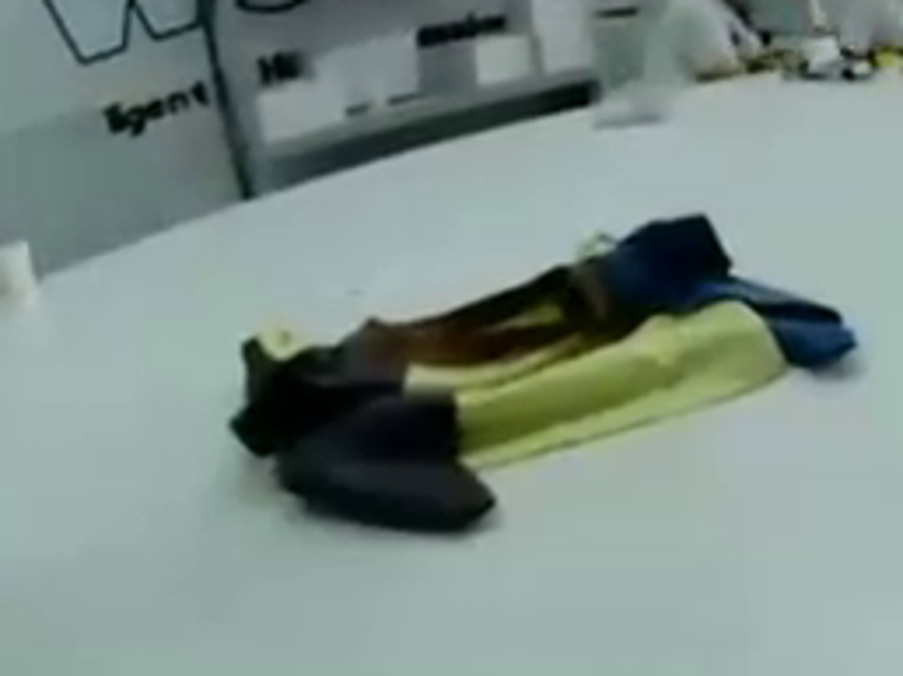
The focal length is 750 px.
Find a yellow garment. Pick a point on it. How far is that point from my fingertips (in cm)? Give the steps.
Where the fingertips would meet: at (532, 655), depth ≈ 12.4 cm
Yellow garment: at (568, 394), depth ≈ 37.9 cm
Forward = object depth - fingertip depth = 37.9 - 12.4 = 25.5 cm
Right of the fingertips ≈ 1.4 cm
Down from the fingertips ≈ -3.7 cm
Total distance = sqrt(forward^2 + right^2 + down^2) = sqrt(25.5^2 + 1.4^2 + (-3.7)^2) = 25.8 cm
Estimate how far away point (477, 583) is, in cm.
28.6
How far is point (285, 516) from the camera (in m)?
0.34
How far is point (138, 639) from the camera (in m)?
0.27
